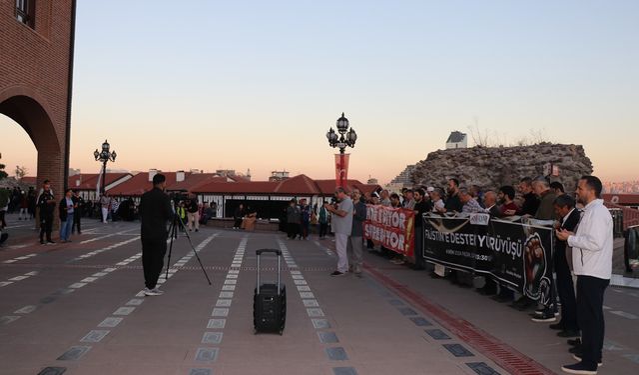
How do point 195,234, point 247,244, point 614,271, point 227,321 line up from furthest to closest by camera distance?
point 195,234 > point 247,244 > point 614,271 > point 227,321

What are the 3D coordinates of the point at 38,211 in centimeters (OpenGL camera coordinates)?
(-1127, -96, -2206)

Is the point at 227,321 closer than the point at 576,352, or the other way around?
the point at 576,352

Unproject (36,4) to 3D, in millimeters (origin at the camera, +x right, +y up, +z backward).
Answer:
(-9587, 6189, -18641)

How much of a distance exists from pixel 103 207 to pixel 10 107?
15182 mm

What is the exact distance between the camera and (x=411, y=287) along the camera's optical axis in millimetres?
10336

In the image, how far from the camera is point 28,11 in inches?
720

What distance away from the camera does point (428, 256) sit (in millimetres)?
11969

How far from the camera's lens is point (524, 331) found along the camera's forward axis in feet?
22.8

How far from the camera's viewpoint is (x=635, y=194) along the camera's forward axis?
51750 mm

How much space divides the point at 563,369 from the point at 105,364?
4.41 meters

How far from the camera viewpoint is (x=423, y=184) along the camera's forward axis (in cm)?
2817

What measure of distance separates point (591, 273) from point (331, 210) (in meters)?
6.72

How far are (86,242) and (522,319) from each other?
15.5 m

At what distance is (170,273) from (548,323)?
7.75m

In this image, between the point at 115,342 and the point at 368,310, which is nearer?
the point at 115,342

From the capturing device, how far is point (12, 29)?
16297 millimetres

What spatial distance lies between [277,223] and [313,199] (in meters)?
19.4

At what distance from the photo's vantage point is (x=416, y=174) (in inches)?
1150

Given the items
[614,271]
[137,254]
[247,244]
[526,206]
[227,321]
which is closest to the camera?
[227,321]

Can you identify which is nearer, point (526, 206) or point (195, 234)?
point (526, 206)

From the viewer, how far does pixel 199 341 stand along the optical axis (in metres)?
6.21

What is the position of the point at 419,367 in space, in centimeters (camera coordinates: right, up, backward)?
(98, -175, -535)
